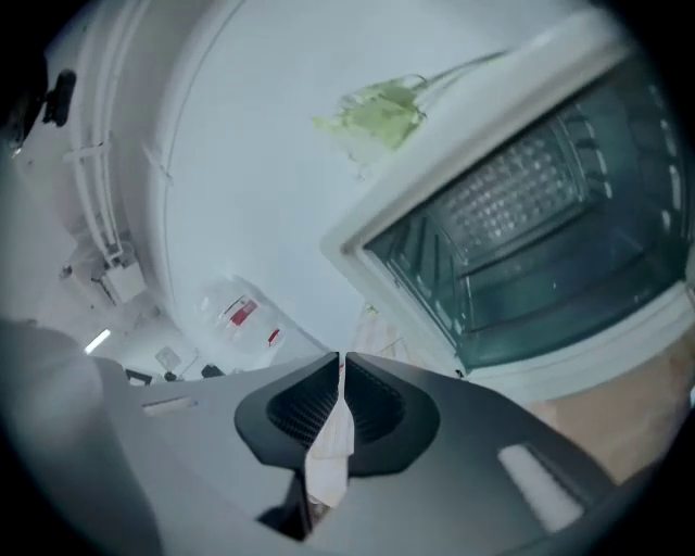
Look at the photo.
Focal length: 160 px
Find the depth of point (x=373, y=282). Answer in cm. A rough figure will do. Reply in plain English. Looks like 13 centimetres.
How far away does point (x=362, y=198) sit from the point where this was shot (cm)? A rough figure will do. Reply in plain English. Close to 9 centimetres.
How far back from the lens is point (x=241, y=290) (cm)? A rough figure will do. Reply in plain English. Roughly 82 centimetres from the viewpoint.
